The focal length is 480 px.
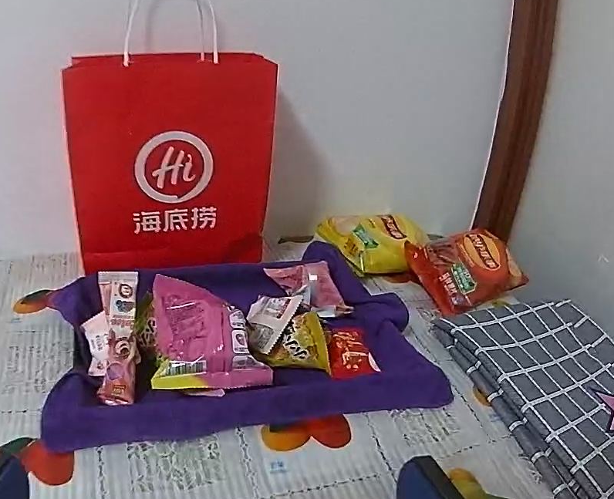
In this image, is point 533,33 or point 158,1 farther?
point 533,33

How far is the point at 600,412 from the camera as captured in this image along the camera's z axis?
449 millimetres

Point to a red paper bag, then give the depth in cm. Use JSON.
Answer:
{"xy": [171, 163], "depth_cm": 49.3}

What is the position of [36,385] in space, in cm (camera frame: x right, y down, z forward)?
(-25.8, 12.6, 38.7)

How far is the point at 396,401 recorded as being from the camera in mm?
441

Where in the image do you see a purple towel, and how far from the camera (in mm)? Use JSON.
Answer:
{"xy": [243, 402], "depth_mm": 383}

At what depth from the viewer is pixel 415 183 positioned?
0.795 m

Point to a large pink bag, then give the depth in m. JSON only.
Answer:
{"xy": [194, 333], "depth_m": 0.395}

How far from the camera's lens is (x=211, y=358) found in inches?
14.92

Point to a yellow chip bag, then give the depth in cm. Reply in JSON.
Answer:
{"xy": [370, 241], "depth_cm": 64.7}

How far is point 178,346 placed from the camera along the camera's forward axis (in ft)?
1.273

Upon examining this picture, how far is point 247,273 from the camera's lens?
564 millimetres

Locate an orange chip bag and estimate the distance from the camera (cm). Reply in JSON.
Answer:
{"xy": [467, 268], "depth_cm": 63.0}

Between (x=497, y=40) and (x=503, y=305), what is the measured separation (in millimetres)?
444

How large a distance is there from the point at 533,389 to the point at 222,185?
412 mm

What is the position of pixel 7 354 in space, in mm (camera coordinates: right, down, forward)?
(-311, 103, 414)

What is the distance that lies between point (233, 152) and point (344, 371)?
263 millimetres

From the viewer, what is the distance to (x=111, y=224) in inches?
19.82

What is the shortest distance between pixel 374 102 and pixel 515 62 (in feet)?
0.961

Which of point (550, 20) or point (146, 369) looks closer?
point (146, 369)

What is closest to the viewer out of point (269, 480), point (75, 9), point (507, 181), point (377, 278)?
point (269, 480)

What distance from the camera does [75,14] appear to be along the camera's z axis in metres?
0.474
